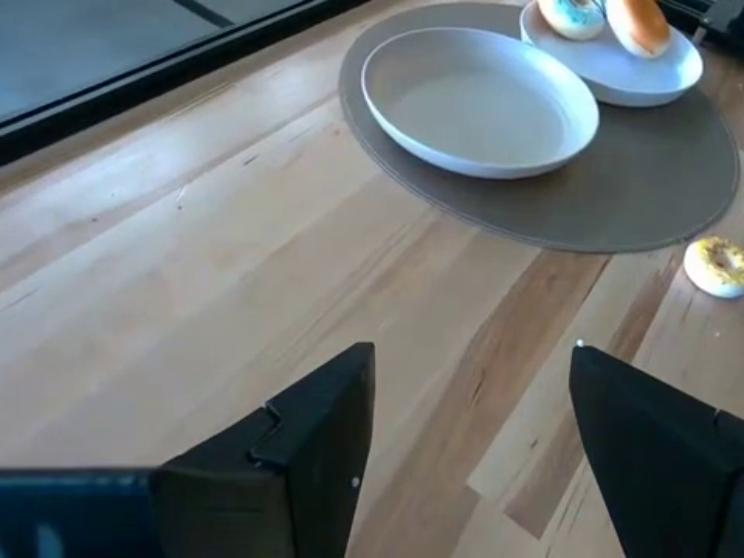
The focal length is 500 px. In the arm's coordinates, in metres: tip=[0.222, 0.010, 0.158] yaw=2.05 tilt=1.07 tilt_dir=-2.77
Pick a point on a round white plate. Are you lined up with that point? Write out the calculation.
Round white plate: at (481, 103)
Going straight down, the gripper lands at: (389, 551)
Offset right in the picture ≈ 0.053 m
Offset up in the picture ≈ 0.359 m
Picture right, in the arm's axes = (cos(yaw), sin(yaw)) = (cos(2.05), sin(2.05)) = (-0.461, 0.887)
Picture up, in the arm's axes = (-sin(yaw), cos(yaw)) = (-0.887, -0.461)
Move = offset right × picture right + offset up × picture up = 0.053 × (-0.461, 0.887) + 0.359 × (-0.887, -0.461) = (-0.343, -0.118) m
New position = tip + move = (0.222, 0.010) + (-0.343, -0.118) = (-0.121, -0.108) m
Length of the move = √((-0.343)² + (-0.118)²) = 0.363 m
Lined up (within 0.02 m)? 0.363 ≥ 0.02, so no
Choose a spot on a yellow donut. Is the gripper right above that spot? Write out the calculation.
Yellow donut: at (718, 264)
Going straight down, the gripper lands at: (389, 551)
Offset right in the picture ≈ 0.219 m
Offset up in the picture ≈ 0.188 m
Picture right, in the arm's axes = (cos(yaw), sin(yaw)) = (cos(2.05), sin(2.05)) = (-0.461, 0.887)
Picture up, in the arm's axes = (-sin(yaw), cos(yaw)) = (-0.887, -0.461)
Move = offset right × picture right + offset up × picture up = 0.219 × (-0.461, 0.887) + 0.188 × (-0.887, -0.461) = (-0.268, 0.108) m
New position = tip + move = (0.222, 0.010) + (-0.268, 0.108) = (-0.046, 0.118) m
Length of the move = √((-0.268)² + 0.108²) = 0.289 m
Lined up (within 0.02 m)? 0.289 ≥ 0.02, so no
